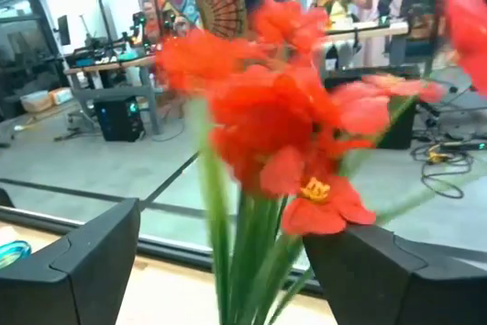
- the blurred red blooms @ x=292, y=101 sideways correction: Right: 14 mm.
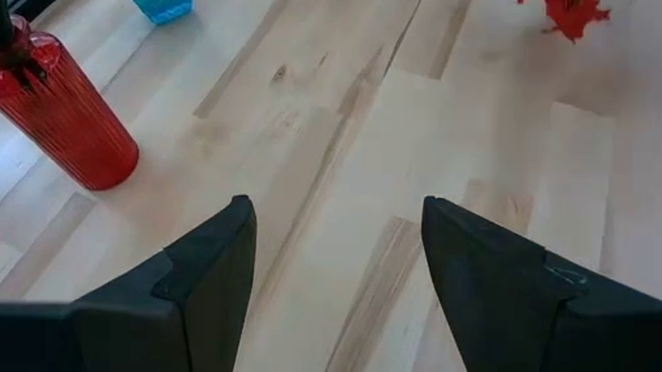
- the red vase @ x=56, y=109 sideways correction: Left: 155 mm.
